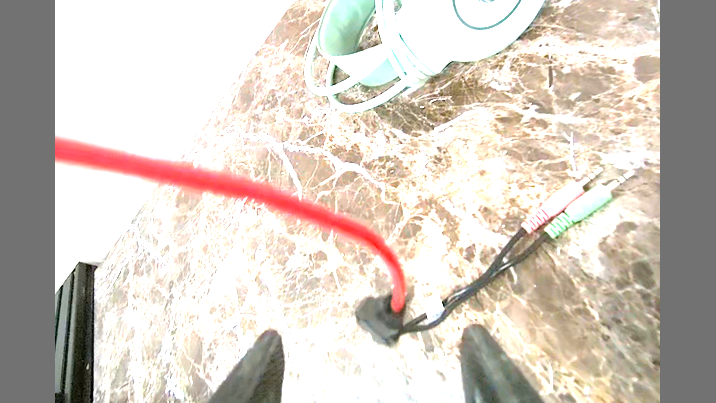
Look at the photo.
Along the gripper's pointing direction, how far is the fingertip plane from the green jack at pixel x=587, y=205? 74mm.
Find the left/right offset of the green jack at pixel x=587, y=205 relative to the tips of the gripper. 109mm to the right.
